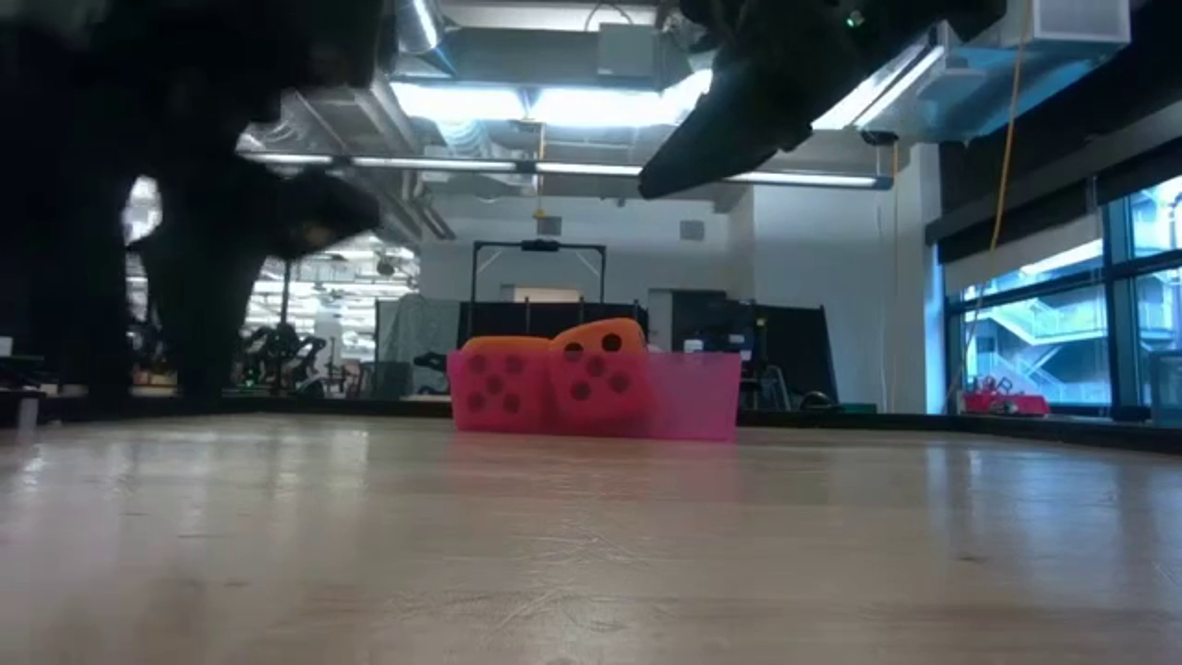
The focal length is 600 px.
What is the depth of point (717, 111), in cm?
31.7
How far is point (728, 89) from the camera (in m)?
0.310
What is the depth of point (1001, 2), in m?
0.322
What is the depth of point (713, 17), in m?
0.356
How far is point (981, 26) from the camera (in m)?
0.337
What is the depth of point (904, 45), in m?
0.334
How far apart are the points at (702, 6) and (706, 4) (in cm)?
0.5
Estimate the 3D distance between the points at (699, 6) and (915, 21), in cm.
11.7
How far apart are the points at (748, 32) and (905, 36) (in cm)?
8.3
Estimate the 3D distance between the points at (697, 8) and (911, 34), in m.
0.119
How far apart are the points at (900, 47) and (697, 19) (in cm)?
11.7
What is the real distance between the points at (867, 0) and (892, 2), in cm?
1.3
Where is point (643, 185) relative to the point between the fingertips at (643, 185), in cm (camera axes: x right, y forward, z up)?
0.2, 2.3, 0.6
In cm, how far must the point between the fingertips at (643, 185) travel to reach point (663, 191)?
2.7
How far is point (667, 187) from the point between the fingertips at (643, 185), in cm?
2.8
